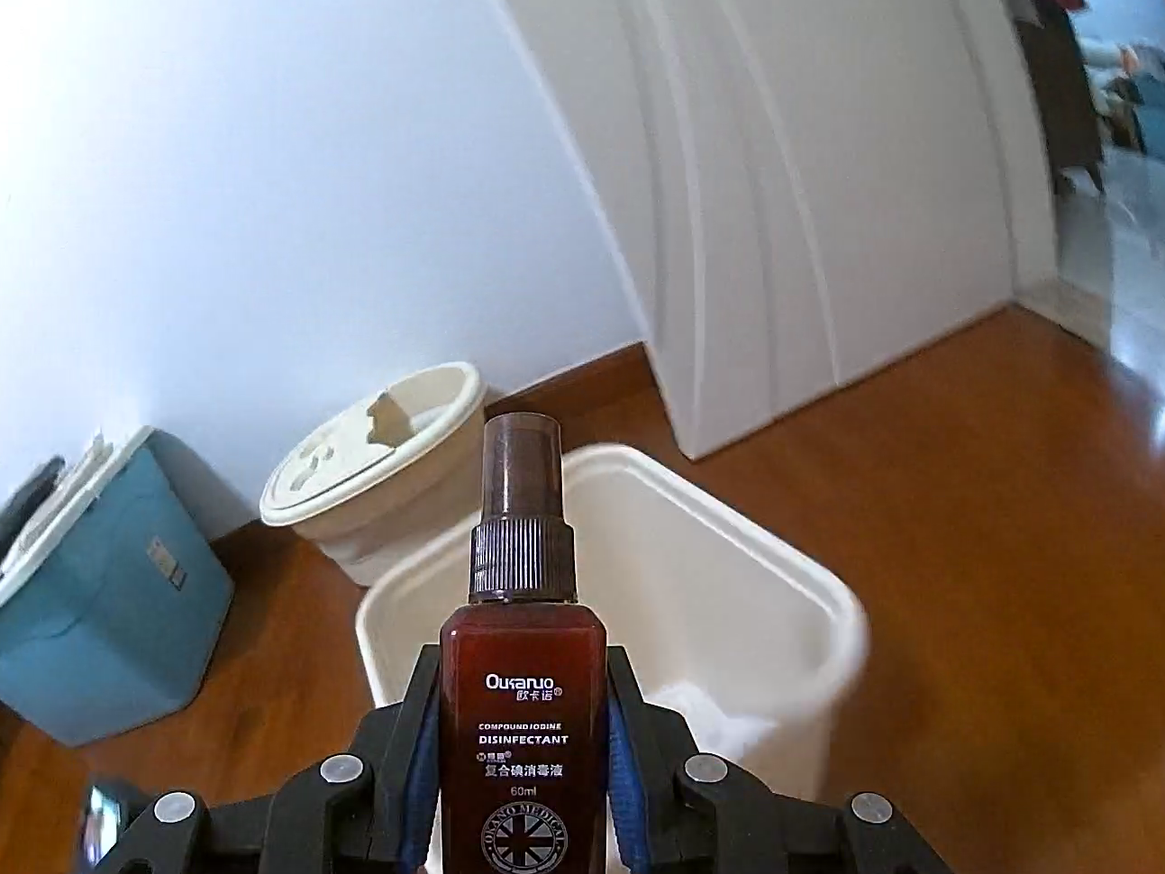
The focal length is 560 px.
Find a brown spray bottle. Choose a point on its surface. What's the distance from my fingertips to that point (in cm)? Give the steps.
Where the fingertips would meet: pixel (528, 671), depth ≈ 12.9 cm
Brown spray bottle: pixel (522, 718), depth ≈ 9.6 cm
Ahead = object depth − fingertip depth = 9.6 − 12.9 = -3.3 cm
Right of the fingertips ≈ -0.1 cm
Down from the fingertips ≈ 0.0 cm
Distance = √(ahead² + right² + down²) = √((-3.3)² + (-0.1)² + 0.0²) = 3.3 cm
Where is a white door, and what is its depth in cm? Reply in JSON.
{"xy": [797, 177], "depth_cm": 55.5}
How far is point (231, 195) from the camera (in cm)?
68.6
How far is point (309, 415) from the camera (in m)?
0.93
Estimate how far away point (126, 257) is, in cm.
69.2
